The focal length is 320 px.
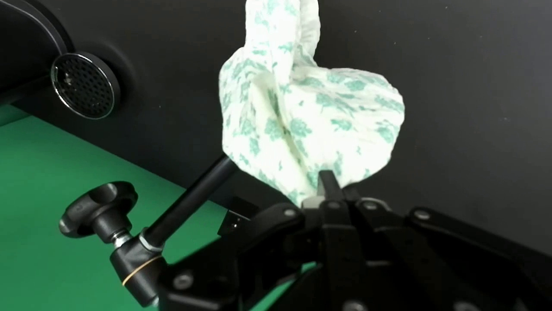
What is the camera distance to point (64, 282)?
44.0cm

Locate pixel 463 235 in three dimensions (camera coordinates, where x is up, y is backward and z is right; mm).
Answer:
(-27, -108, 64)

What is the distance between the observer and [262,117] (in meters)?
0.163

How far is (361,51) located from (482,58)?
0.130m

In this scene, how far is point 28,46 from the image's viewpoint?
15.46 inches

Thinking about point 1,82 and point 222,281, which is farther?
point 1,82

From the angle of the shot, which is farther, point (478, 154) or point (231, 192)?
point (231, 192)

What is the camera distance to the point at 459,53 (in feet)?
1.141

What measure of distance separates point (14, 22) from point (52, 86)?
82 mm

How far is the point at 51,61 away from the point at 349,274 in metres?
0.486

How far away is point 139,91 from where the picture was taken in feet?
1.472

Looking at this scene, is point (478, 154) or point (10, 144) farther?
point (10, 144)

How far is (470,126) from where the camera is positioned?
1.278ft

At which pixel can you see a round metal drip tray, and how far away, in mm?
(86, 85), 422 mm

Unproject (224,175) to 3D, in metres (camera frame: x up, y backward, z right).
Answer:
(-0.016, -0.276, -0.046)

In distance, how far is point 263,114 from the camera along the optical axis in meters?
0.163

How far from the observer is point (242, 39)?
38.2 cm

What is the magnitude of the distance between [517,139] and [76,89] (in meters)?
0.570
